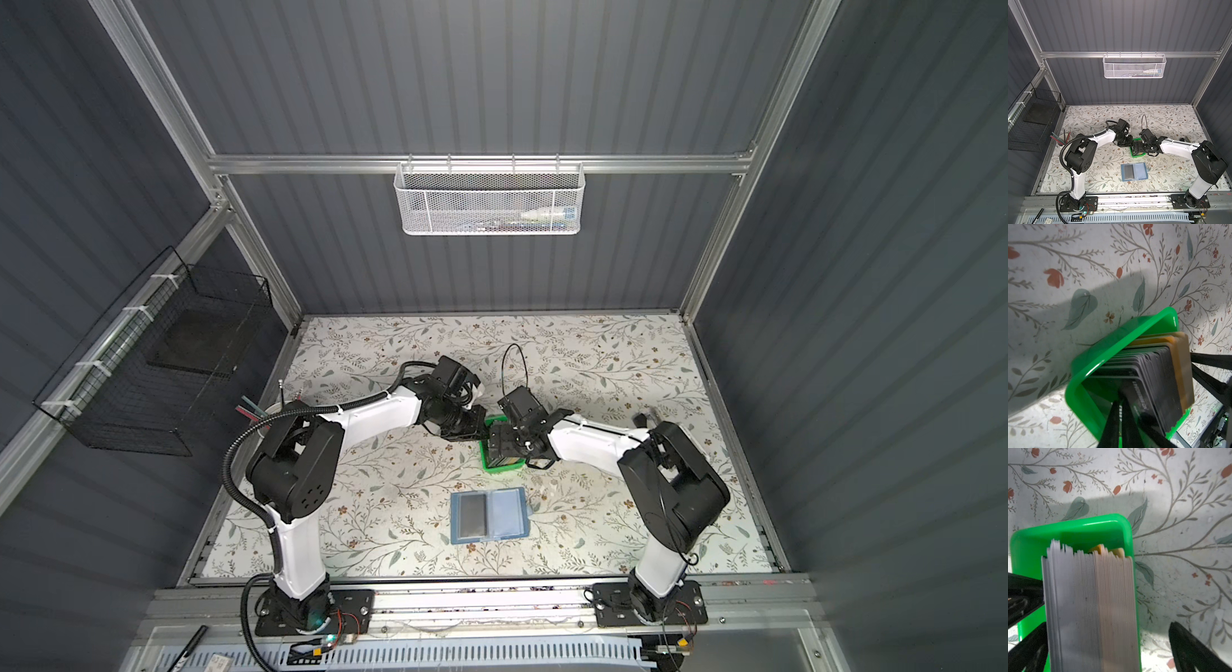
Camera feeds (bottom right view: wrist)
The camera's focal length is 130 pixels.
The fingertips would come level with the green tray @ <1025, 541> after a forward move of 3.3 cm.
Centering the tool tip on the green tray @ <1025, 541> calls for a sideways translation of 6.6 cm to the left.
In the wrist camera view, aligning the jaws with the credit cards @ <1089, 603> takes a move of 1.2 cm to the left and 3.1 cm up.
